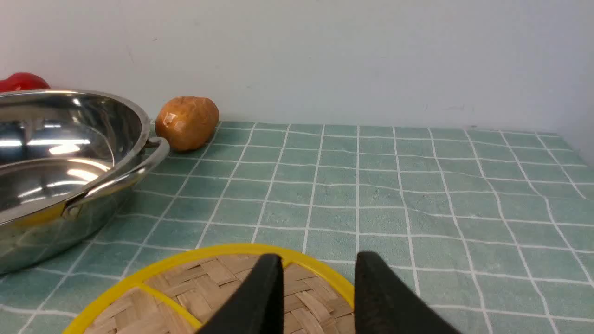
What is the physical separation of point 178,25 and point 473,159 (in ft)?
1.270

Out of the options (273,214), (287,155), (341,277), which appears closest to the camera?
(341,277)

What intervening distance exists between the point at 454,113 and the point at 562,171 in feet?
0.463

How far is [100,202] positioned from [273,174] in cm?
17.8

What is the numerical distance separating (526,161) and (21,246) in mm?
495

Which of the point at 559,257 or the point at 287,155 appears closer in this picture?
the point at 559,257

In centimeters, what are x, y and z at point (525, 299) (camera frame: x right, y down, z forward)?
(16.4, 9.3, 31.6)

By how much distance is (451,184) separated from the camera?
0.443m

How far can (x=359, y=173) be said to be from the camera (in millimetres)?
461

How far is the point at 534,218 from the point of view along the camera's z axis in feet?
1.296

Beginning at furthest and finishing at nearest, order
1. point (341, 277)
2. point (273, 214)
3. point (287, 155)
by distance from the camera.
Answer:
1. point (287, 155)
2. point (273, 214)
3. point (341, 277)

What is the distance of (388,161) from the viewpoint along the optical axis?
0.484 metres

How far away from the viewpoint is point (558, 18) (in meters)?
0.463

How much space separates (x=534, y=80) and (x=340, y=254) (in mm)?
339

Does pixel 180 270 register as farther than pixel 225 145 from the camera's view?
No

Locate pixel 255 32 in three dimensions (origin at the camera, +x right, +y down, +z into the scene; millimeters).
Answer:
(-61, -172, 510)

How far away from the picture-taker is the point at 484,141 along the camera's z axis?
1.714 ft

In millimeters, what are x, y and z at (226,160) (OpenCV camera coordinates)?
(-92, -16, 487)

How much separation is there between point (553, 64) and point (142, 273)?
49.1 centimetres

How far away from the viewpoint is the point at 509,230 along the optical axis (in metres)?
0.381

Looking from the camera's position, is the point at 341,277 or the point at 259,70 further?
the point at 259,70

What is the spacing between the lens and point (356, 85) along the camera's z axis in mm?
533

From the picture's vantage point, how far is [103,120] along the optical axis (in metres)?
0.474
